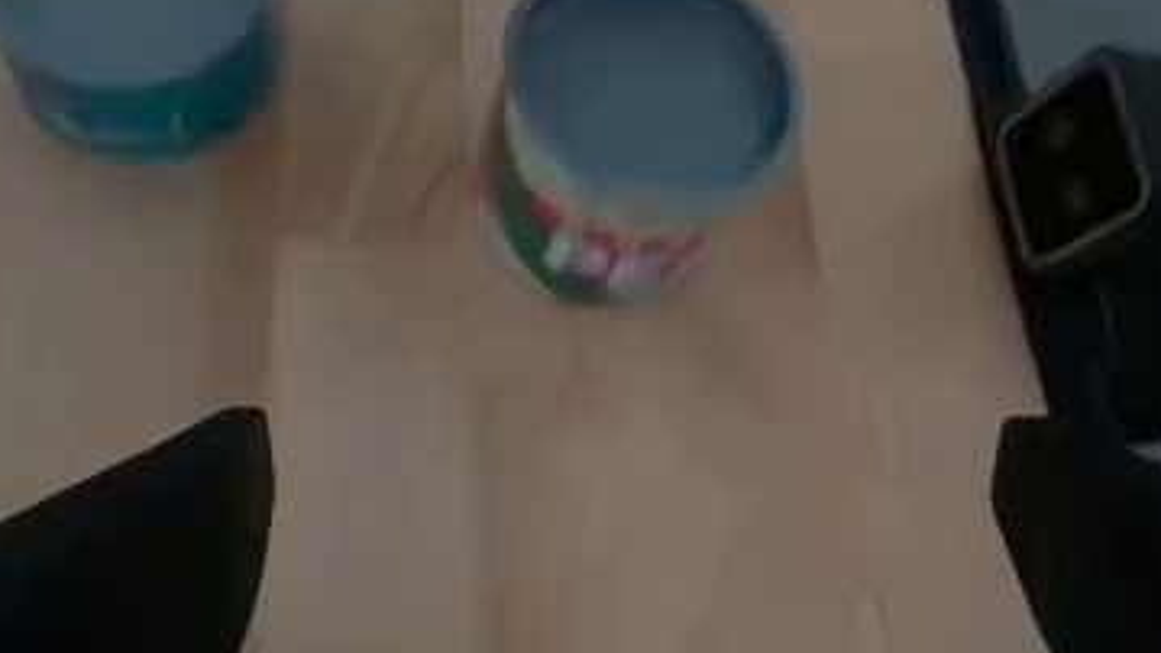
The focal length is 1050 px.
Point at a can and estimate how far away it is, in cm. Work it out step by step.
Position in the image: (645, 117)
Edges: (512, 15), (723, 219)
Apparent size = √((723 − 512)² + (219 − 15)²) = 293 px
Real size ≈ 6.1 cm
Distance from the camera = focal length × real size ÷ apparent size = 1050 × 6.1 ÷ 293 = 21.9 cm
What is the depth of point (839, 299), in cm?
27.2
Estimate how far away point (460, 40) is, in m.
0.280
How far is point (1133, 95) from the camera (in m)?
0.249
